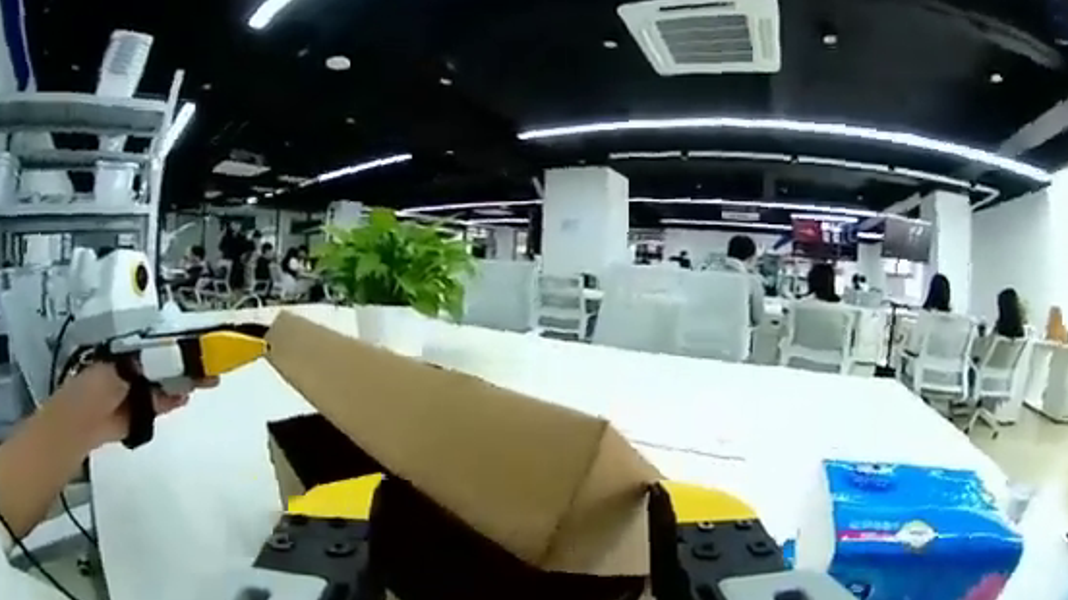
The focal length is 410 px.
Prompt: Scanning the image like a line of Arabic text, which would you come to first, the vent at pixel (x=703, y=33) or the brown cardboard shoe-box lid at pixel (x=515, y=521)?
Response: the vent

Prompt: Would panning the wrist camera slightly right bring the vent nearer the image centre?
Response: yes

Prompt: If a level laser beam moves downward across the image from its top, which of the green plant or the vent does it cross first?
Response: the vent

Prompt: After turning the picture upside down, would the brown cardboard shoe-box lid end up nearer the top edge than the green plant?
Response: yes

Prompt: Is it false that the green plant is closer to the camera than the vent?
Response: no

